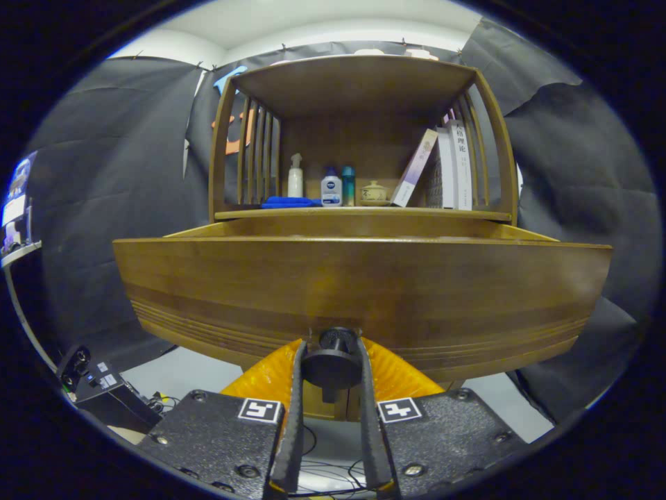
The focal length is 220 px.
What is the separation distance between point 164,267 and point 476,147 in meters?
0.610

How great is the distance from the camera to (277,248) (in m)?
0.154

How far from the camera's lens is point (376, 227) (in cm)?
33.9

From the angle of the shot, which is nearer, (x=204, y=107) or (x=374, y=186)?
(x=374, y=186)

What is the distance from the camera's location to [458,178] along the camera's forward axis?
0.435 m

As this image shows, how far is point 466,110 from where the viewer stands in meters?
0.358

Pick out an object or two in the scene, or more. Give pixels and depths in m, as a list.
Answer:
- small white-and-blue bottle [331,189]: 0.611 m
- dark round knob [334,361]: 0.107 m
- small lidded pot [374,193]: 0.572 m
- white pump bottle [296,177]: 0.634 m

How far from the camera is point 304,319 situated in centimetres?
16.7

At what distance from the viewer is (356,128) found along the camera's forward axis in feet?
2.013

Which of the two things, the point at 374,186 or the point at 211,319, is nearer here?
the point at 211,319

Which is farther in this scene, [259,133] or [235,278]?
[259,133]

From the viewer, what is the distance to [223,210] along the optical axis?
16.03 inches

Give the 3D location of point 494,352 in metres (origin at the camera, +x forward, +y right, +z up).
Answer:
(0.152, 0.159, -0.115)

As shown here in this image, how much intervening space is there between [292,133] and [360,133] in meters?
0.227

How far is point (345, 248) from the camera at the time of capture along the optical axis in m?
0.148

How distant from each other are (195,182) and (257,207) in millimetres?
797

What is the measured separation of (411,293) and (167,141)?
138.6cm

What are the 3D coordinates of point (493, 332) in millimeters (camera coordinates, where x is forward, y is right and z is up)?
(148, 144, -84)
